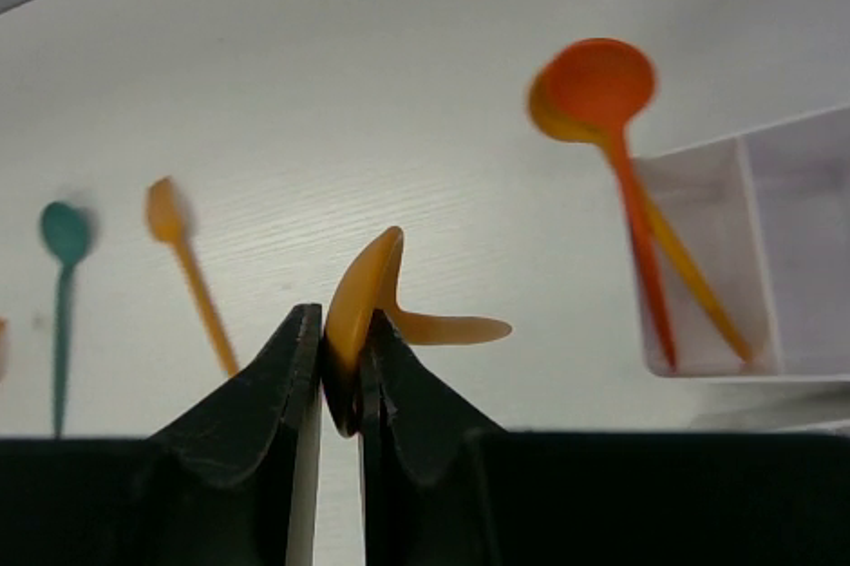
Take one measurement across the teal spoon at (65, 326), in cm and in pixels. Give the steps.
Physical span ~ 14.0 cm
Edges: (65, 205), (65, 405)
Span in pixels = 405 - 205 = 200 px
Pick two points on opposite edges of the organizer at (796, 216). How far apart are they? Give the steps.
Physical span ~ 9.5 cm
Edges: (779, 125), (779, 378)
Span in pixels = 378 - 125 = 253 px
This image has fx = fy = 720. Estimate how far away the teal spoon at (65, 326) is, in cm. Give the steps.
Distance = focal length * physical span / span in pixels = 720 * 14.0 / 200 = 50.4 cm
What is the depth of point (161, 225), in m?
0.47
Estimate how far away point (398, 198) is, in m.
0.42
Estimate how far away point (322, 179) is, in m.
0.44
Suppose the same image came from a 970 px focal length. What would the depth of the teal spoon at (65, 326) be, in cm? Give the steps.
Distance = focal length * physical span / span in pixels = 970 * 14.0 / 200 = 67.9 cm
